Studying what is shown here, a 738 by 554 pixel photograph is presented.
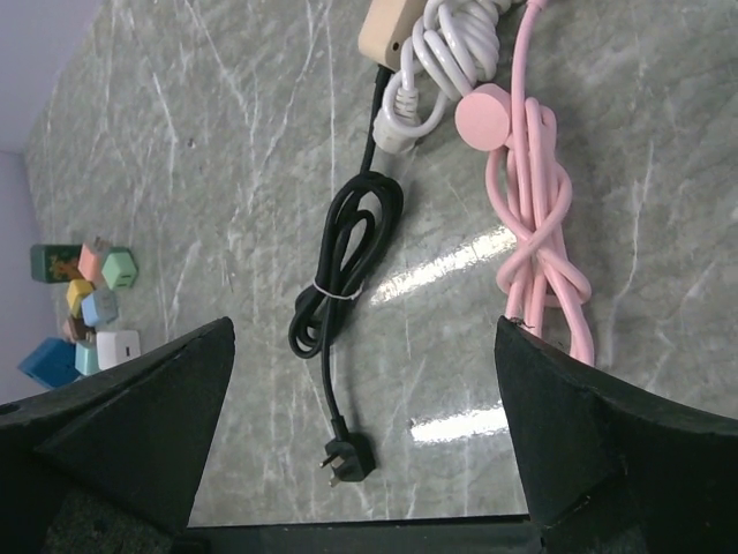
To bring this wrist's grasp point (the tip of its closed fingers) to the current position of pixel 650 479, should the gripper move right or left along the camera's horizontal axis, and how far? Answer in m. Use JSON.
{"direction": "right", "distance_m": 0.044}

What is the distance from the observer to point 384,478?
1.207 ft

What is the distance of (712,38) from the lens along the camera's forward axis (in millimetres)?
228

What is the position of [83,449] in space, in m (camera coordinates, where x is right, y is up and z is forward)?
(-0.050, -0.029, 0.076)

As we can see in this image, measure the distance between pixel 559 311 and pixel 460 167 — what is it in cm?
11.6

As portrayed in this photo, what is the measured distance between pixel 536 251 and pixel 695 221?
83 mm

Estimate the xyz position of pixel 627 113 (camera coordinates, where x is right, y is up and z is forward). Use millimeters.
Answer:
(140, 90, 252)

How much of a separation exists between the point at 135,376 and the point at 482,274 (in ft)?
0.81

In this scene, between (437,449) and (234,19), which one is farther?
(234,19)

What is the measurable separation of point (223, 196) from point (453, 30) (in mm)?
306

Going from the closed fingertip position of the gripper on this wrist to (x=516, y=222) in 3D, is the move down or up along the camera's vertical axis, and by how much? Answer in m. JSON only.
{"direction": "up", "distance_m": 0.048}

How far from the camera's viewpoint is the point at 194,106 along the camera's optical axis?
19.68 inches

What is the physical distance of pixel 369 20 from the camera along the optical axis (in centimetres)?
29.8

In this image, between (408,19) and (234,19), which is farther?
(234,19)

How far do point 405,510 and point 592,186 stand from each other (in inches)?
10.89

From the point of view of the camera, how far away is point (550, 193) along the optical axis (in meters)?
0.25

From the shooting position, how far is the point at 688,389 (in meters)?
0.24

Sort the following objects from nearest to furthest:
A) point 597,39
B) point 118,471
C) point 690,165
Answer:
point 118,471
point 690,165
point 597,39

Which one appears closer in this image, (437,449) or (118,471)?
(118,471)

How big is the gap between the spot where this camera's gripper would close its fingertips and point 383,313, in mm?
211

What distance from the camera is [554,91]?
0.27 meters

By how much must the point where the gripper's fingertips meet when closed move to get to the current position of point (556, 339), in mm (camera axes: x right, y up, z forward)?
(115, -22, 128)

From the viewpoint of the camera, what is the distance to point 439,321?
1.081 feet

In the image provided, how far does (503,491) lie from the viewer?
307 mm

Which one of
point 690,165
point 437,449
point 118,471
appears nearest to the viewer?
point 118,471

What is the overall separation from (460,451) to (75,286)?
609mm

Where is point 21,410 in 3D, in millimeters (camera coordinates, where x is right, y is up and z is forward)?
(-61, -23, 77)
